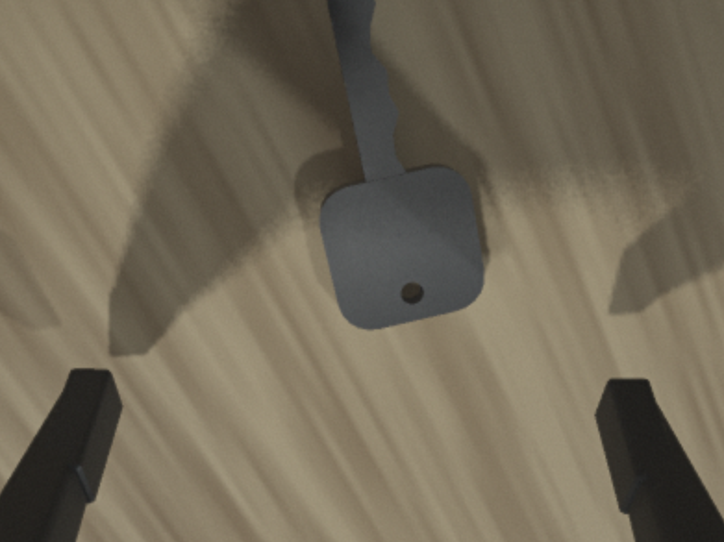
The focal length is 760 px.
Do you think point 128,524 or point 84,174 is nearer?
point 84,174

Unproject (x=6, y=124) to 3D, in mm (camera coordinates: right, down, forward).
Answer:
(-56, -23, 119)

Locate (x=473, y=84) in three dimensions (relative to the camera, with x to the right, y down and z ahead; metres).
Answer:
(0.018, -0.030, 0.123)

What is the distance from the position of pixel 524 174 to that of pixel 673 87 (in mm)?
28

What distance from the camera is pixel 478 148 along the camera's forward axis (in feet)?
0.415

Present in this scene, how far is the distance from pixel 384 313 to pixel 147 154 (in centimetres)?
4.7

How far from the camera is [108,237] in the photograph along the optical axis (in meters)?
0.125

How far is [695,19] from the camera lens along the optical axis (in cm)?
12.3

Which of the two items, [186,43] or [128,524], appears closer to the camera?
[186,43]

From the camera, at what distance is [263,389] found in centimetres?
13.6

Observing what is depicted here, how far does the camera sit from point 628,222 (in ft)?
0.436

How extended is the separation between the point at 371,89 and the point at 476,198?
1.03 inches

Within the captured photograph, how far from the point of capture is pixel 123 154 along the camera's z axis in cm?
12.2

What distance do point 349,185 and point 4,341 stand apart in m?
0.065

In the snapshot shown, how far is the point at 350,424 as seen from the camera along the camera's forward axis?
0.460ft

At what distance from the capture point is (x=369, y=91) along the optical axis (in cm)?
11.9

